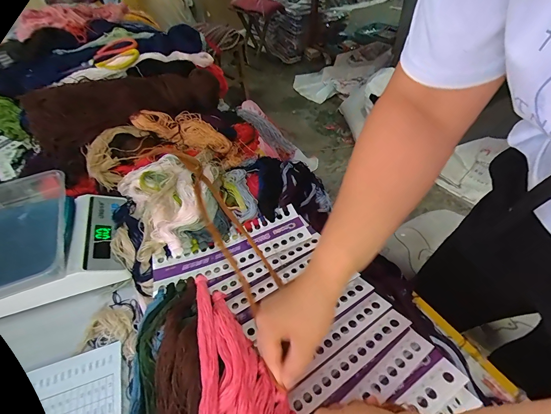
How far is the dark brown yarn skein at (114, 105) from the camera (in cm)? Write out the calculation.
Edges: (30, 131), (219, 97)
Physical span ≈ 43.0 cm
Span in the image = √((219 − 30)² + (131 − 97)²) = 192 px
Focal length ≈ 310 px
Depth = focal length × physical span / span in the image = 310 × 43.0 / 192 = 69.4 cm
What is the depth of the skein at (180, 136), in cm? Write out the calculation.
Edges: (138, 112), (244, 158)
Physical span ≈ 26.0 cm
Span in the image = √((244 − 138)² + (158 − 112)²) = 116 px
Depth = focal length × physical span / span in the image = 310 × 26.0 / 116 = 69.5 cm
